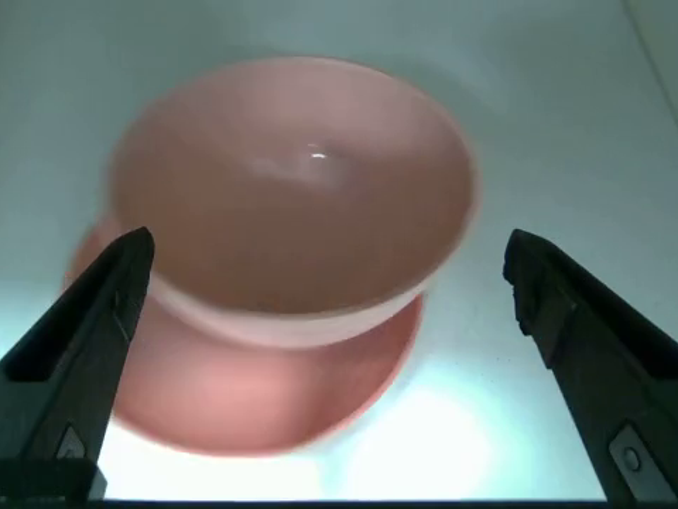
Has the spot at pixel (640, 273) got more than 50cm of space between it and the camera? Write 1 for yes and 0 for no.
0

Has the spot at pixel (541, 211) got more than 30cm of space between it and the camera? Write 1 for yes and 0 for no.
0

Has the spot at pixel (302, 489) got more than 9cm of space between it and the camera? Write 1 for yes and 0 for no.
1

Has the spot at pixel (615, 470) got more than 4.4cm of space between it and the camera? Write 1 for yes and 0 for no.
1

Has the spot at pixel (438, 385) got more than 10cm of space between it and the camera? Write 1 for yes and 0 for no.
1

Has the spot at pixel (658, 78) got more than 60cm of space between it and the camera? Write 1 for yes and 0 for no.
0

